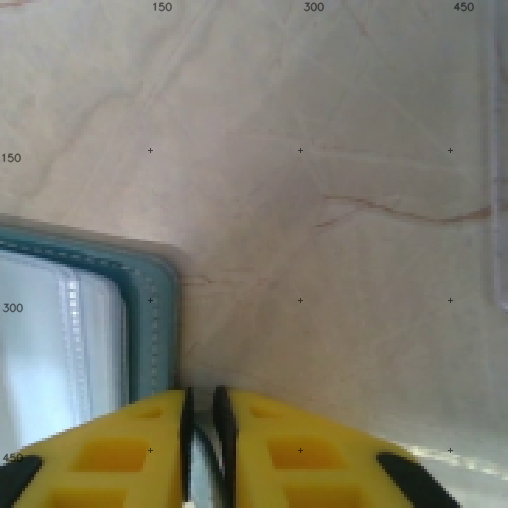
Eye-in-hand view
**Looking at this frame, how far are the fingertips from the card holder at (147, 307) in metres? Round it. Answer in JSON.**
{"estimate_m": 0.03}

